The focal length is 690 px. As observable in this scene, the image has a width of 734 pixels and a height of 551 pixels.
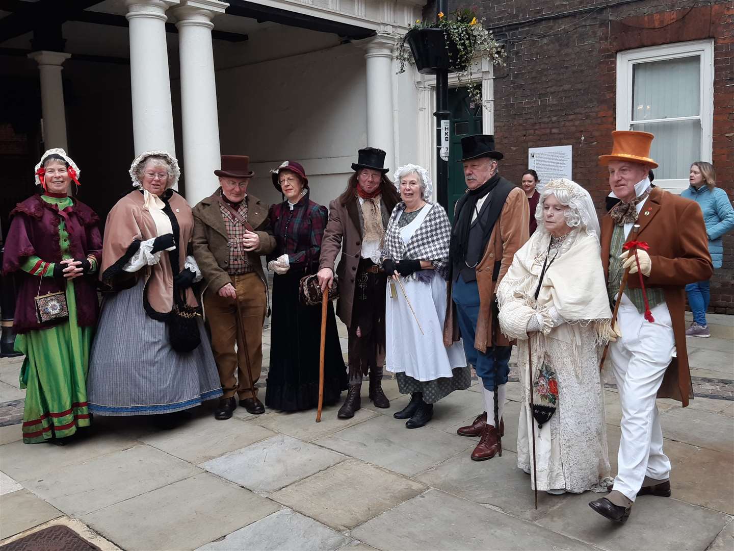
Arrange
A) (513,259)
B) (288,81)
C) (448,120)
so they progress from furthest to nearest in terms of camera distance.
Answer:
(288,81), (448,120), (513,259)

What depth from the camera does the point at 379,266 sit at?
502 cm

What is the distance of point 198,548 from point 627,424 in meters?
2.12

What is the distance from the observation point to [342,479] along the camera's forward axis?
397 cm

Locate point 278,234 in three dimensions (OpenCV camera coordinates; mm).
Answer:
(-676, -312, 5234)

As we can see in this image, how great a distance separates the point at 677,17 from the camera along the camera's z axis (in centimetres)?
818

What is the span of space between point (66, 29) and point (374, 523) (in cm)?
1022

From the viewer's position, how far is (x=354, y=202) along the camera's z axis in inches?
201

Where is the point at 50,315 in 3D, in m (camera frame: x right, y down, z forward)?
(-2.10, 0.27, 4.57)

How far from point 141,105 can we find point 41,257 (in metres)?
3.01

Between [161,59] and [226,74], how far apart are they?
17.1 feet

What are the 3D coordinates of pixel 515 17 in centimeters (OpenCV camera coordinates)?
(203, -354, 945)

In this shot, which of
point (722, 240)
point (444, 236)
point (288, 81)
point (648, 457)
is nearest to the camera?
point (648, 457)

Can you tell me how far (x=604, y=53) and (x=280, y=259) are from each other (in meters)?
5.86

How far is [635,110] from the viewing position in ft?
28.9

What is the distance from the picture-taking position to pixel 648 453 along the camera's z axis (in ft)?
11.0

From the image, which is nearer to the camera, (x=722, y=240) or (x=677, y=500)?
(x=677, y=500)

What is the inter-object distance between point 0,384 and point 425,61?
486 cm

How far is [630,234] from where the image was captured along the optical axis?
3.48 metres

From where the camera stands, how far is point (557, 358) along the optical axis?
3.55 meters

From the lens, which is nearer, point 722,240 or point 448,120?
point 448,120

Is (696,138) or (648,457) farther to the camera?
(696,138)

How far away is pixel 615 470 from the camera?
3951mm
